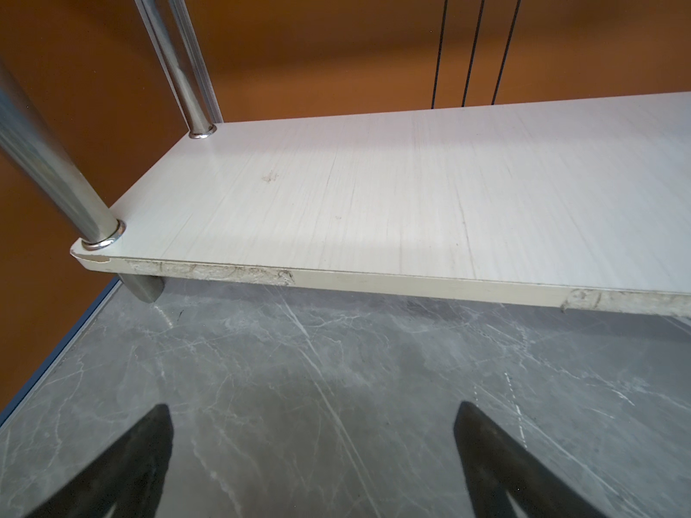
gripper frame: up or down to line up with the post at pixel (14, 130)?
up
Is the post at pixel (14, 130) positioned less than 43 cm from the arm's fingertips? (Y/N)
Y
